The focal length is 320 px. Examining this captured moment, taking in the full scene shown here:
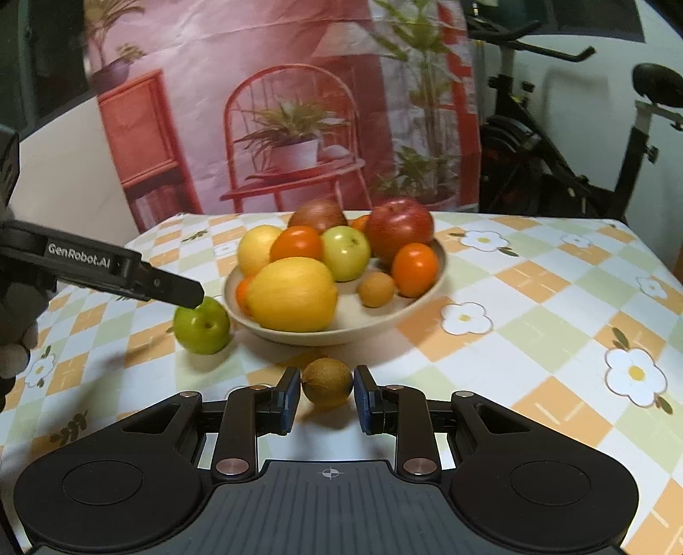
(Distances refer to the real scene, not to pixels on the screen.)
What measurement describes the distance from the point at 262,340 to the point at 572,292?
0.870ft

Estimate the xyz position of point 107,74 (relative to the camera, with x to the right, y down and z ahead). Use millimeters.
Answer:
(-610, -622, 553)

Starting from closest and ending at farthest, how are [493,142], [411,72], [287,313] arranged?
[287,313] → [411,72] → [493,142]

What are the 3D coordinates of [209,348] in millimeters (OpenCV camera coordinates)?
(-87, 37, 223)

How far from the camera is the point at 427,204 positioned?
1.11 meters

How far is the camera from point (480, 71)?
3.047ft

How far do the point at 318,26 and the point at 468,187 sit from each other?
818mm

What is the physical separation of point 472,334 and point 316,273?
116 millimetres

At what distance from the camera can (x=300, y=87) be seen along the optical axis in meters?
0.78

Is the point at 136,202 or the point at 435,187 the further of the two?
the point at 435,187

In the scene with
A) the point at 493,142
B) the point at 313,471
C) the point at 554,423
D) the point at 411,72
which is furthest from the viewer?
the point at 493,142

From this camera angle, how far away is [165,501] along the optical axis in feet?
0.14

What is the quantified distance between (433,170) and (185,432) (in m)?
1.17

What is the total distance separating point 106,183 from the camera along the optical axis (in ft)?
3.12

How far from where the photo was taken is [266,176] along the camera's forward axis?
2.910ft

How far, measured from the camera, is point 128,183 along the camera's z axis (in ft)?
2.43

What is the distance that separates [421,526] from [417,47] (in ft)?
3.91

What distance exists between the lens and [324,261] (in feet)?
0.86

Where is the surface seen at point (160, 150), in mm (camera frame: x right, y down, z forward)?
(-467, -413, 733)

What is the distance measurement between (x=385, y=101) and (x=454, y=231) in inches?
30.06

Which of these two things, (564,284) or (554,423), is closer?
(554,423)

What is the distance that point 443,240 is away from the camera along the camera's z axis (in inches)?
13.06
